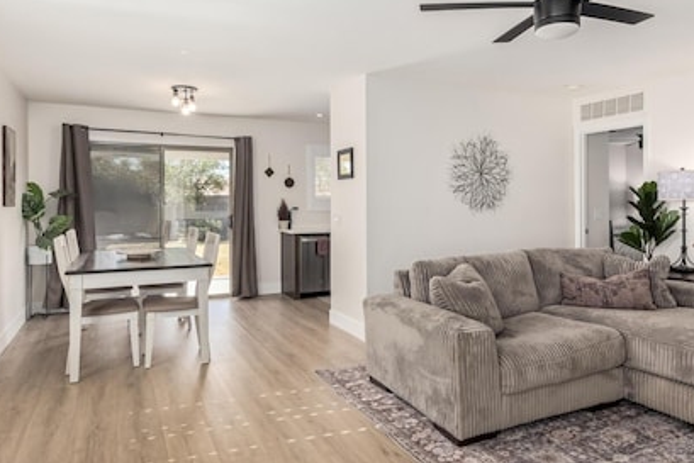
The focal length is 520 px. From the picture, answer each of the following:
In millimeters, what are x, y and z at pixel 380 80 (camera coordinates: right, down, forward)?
(320, -1418, 4784)

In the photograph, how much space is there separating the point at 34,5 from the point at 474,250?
4.18 meters

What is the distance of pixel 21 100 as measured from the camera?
5.60m

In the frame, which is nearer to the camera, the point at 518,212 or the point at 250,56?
the point at 250,56

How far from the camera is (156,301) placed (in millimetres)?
4225

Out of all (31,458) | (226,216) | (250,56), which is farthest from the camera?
(226,216)

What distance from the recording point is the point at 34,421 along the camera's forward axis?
309 cm

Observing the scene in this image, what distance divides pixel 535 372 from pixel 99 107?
5.75m

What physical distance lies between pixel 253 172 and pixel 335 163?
84.3 inches

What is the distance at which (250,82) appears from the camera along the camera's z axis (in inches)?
197

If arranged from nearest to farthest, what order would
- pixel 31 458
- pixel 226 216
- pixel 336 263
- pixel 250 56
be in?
pixel 31 458 < pixel 250 56 < pixel 336 263 < pixel 226 216

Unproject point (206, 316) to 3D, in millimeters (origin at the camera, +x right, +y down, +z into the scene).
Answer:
(-1114, 664, 4199)

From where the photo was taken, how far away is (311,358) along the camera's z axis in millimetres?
4280

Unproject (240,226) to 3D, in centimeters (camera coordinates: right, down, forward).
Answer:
(-143, -8, 703)

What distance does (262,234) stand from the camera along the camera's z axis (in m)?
7.27

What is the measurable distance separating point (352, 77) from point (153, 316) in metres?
2.70

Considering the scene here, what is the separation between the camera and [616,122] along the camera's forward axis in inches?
211

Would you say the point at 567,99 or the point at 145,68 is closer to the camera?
the point at 145,68

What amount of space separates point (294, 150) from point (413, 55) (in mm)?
3590

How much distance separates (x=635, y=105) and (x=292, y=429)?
4.53 metres

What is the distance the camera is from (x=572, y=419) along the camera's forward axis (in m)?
3.04

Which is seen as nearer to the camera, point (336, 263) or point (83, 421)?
point (83, 421)

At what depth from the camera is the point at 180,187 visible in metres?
6.82
